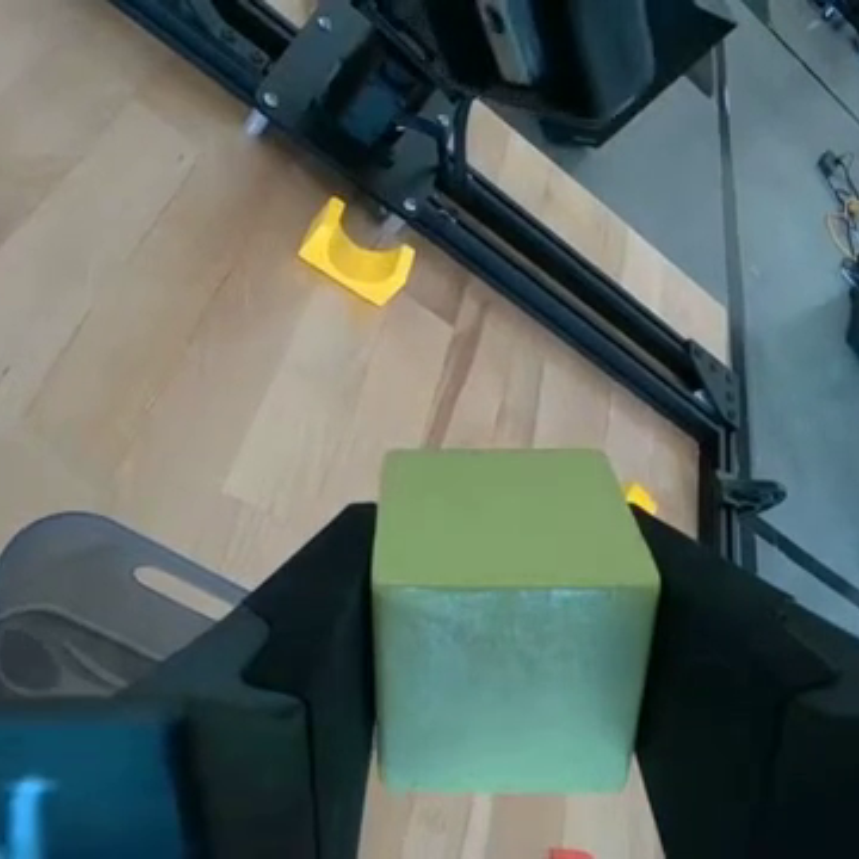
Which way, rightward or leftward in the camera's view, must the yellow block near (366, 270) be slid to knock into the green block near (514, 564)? rightward
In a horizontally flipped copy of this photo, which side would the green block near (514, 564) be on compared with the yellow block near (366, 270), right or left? left
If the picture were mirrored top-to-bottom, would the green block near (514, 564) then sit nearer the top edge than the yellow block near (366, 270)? yes
